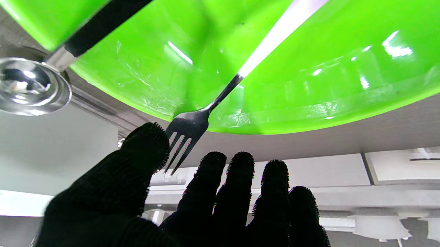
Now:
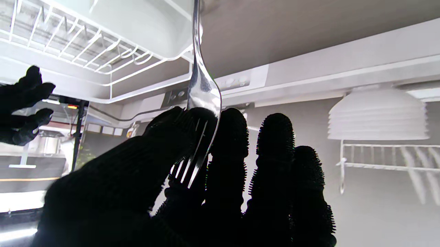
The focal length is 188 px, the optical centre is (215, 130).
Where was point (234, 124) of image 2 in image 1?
moved
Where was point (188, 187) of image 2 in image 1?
moved
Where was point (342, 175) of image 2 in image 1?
out of view
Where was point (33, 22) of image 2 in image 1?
out of view
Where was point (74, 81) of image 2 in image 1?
out of view
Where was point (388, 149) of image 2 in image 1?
out of view
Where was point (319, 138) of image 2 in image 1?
out of view
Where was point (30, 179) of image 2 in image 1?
out of view
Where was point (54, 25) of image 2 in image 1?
out of view
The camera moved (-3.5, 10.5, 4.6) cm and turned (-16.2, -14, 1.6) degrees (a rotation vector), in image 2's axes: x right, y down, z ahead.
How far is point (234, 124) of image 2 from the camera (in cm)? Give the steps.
Match in image 1: it moved, so can't triangulate
Estimated depth ~ 11.5 cm
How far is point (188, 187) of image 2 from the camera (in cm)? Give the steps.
Match in image 1: it moved, so can't triangulate
Estimated depth ~ 10.9 cm
